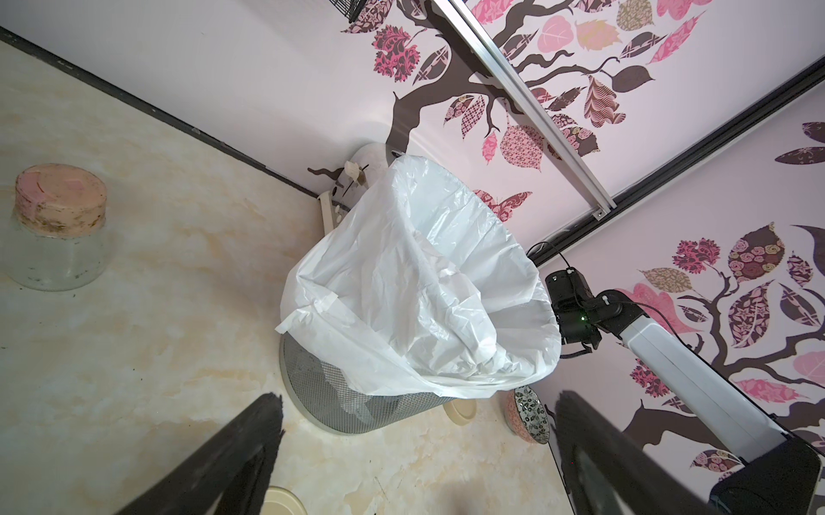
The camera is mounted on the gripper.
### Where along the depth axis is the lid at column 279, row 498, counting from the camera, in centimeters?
30.4 centimeters

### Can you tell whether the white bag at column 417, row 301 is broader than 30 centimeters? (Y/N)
N

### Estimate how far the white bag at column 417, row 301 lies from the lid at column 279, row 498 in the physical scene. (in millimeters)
273 millimeters

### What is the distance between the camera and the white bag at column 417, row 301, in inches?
8.4 inches

